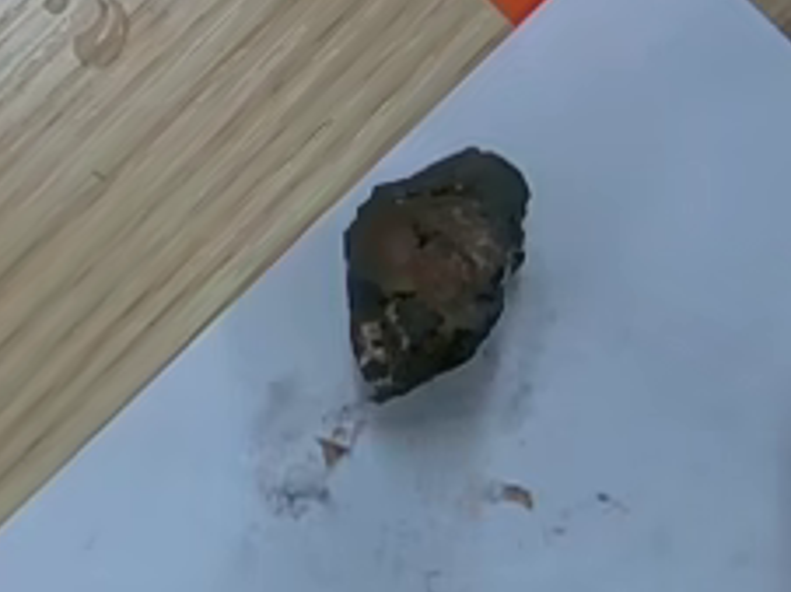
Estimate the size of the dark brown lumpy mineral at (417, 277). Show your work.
Real span ~ 2.0 cm
Edge pixels: (347, 308), (524, 232)
Span in pixels = sqrt((524 - 347)**2 + (308 - 232)**2) = 193 px
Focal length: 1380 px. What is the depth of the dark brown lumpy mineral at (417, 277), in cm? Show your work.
Distance = focal length * real span / span in pixels = 1380 * 2.0 / 193 = 14.3 cm
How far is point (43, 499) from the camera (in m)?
0.156
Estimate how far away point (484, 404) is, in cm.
15.8
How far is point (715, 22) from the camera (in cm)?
16.5
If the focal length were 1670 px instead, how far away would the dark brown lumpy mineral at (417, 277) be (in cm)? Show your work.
Distance = focal length * real span / span in pixels = 1670 * 2.0 / 193 = 17.3 cm
